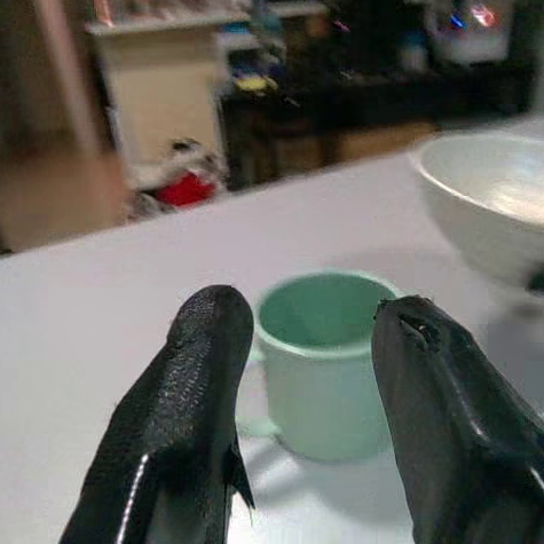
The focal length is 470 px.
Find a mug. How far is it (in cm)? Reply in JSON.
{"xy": [325, 362], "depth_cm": 23.5}
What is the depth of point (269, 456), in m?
0.28
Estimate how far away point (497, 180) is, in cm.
35.6
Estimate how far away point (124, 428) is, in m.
0.06
